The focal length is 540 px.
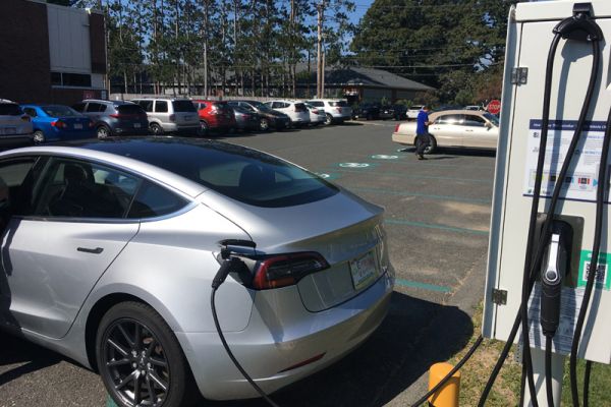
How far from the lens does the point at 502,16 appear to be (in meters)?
76.2

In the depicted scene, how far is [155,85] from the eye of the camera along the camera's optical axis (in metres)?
72.1

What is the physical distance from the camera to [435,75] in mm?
79250

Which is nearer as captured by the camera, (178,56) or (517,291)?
(517,291)

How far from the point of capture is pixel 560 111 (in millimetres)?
2232

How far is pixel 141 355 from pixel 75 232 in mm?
857

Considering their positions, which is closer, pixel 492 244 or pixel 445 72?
pixel 492 244

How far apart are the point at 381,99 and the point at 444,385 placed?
5898 centimetres

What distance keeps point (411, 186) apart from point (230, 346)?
8548mm

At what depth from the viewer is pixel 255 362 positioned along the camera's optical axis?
8.99 ft

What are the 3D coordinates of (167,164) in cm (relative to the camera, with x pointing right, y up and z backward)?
(-86, 25, -337)

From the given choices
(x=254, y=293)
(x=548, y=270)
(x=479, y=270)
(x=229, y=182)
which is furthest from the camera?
(x=479, y=270)

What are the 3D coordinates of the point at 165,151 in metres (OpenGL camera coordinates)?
(-0.95, 0.36, -3.66)

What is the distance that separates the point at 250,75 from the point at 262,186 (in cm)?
6184

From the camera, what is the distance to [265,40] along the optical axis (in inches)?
2138

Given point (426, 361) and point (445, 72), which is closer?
point (426, 361)

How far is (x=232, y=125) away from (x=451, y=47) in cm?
6101

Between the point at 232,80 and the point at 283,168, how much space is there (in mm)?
65822

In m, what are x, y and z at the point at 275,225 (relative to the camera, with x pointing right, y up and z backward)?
(-0.16, -0.12, -2.91)

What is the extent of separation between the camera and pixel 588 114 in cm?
217

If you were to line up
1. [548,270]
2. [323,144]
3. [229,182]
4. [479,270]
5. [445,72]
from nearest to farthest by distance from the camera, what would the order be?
[548,270], [229,182], [479,270], [323,144], [445,72]

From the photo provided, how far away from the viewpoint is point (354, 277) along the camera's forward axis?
318 cm

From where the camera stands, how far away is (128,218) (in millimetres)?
3162
